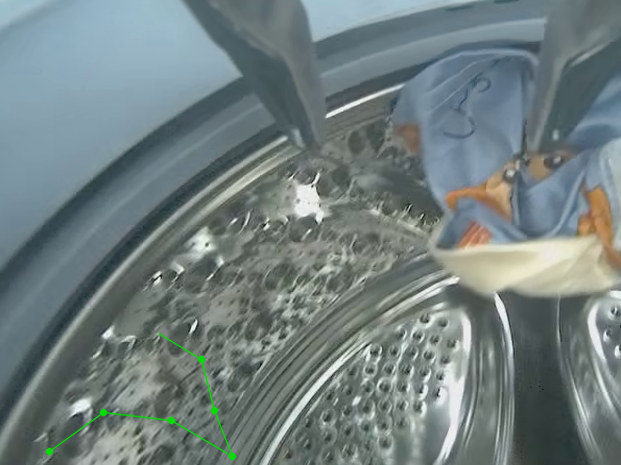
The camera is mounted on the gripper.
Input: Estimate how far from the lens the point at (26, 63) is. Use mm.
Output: 133
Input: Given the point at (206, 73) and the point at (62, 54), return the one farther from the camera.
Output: point at (206, 73)
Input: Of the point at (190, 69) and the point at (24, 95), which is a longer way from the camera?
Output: point at (190, 69)
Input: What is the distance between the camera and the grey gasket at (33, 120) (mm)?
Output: 137
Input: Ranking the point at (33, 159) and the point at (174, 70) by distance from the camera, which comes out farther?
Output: point at (174, 70)
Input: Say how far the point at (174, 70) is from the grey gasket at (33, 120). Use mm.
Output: 43
